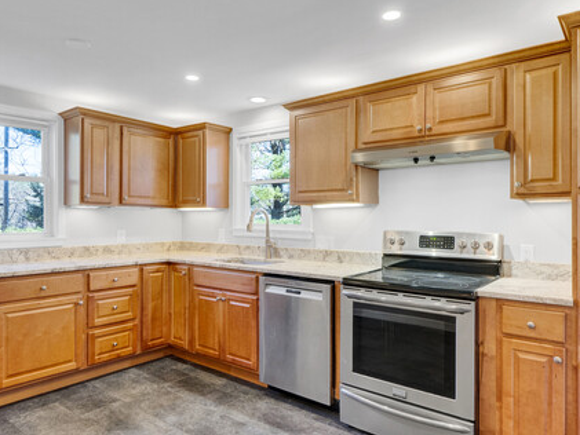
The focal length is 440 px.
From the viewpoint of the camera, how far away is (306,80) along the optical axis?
3.46m

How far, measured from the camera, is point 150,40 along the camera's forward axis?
2.75 m

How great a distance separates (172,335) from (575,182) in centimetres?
332

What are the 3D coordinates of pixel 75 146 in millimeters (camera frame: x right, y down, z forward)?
(-1895, -617, 3877)

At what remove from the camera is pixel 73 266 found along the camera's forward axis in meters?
3.33

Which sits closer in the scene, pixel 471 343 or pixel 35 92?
pixel 471 343

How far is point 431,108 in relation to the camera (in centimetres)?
295

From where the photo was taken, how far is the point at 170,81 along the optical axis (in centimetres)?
354

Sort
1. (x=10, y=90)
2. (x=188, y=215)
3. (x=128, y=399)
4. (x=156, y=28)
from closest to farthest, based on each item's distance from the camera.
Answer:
1. (x=156, y=28)
2. (x=128, y=399)
3. (x=10, y=90)
4. (x=188, y=215)

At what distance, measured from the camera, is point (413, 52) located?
113 inches

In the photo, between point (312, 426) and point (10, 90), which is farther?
point (10, 90)

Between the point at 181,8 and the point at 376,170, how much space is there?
5.99 ft

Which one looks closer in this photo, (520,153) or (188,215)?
(520,153)

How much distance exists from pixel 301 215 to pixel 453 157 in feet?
4.99

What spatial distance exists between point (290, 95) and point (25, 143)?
2.36 meters

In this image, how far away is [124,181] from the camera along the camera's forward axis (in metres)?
4.15

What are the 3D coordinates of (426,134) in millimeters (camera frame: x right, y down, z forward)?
(891, -539, 2961)

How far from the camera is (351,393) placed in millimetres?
2710

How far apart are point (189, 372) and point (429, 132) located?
2706mm

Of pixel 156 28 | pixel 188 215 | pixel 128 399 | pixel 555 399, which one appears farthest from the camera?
pixel 188 215

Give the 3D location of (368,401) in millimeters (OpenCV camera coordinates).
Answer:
(476, 1123, 2619)

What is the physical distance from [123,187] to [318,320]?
2.34 m

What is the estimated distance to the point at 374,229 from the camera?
3.53 metres
